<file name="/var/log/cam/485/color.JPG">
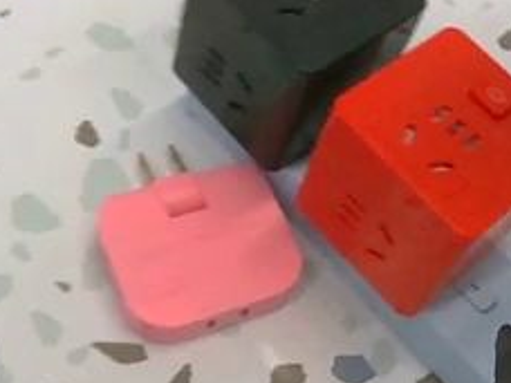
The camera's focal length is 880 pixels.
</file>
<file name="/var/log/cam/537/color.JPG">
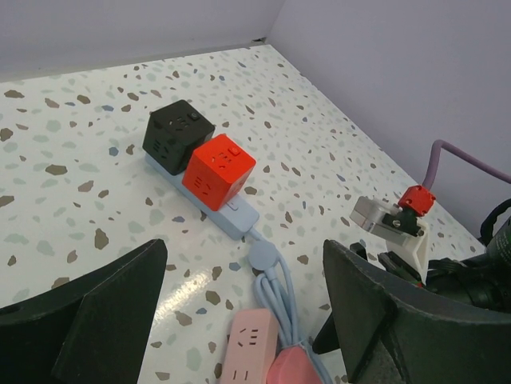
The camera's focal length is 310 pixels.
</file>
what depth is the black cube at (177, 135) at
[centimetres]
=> 35.5
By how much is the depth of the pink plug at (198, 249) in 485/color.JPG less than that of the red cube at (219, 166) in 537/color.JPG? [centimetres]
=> 5.3
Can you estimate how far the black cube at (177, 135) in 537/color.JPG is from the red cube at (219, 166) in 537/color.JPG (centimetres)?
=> 5.9
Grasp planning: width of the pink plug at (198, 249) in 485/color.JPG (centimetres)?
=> 6.5
